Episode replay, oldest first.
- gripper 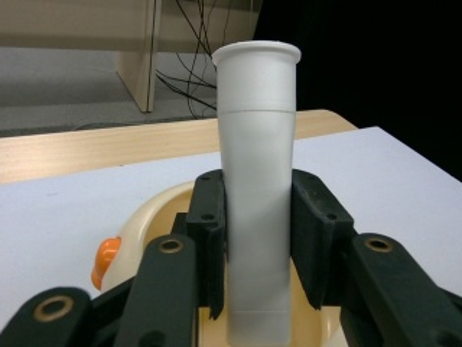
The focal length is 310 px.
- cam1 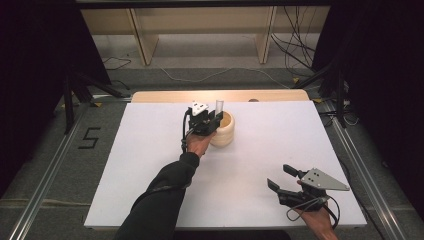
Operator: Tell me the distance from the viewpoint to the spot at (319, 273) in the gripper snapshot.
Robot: 2.9 in
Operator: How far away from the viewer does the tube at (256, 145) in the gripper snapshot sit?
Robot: 3.3 in
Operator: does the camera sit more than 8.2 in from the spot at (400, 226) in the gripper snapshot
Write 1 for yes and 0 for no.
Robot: 1
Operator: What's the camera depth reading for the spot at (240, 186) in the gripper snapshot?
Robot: 3.3 in
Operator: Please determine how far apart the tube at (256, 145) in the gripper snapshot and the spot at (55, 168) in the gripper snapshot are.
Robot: 11.1 in
